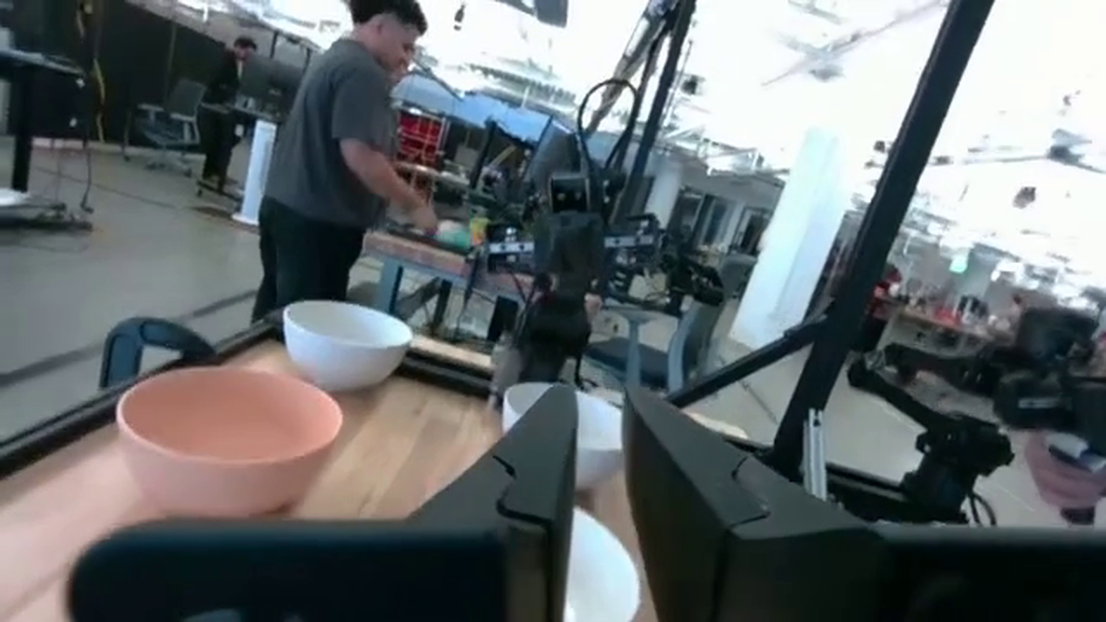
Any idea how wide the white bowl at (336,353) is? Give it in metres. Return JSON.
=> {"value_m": 0.135}
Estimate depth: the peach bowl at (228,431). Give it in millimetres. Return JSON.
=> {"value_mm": 478}
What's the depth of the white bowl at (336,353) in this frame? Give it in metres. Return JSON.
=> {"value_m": 0.619}
